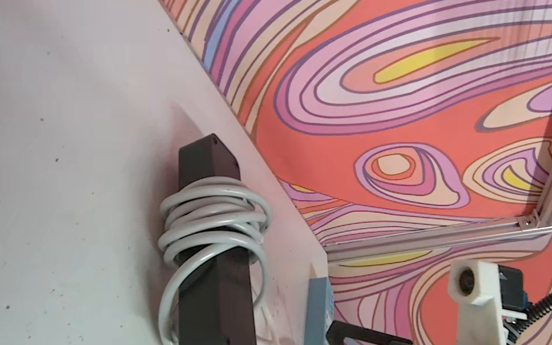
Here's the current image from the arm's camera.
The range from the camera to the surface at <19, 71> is 205 millimeters.
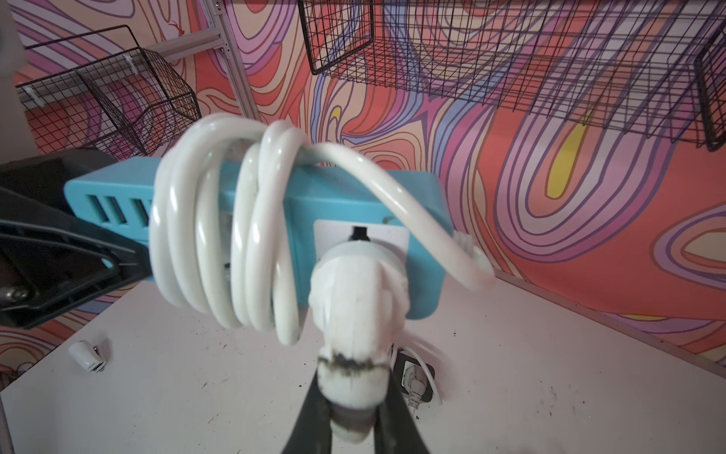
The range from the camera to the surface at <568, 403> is 381 millimeters.
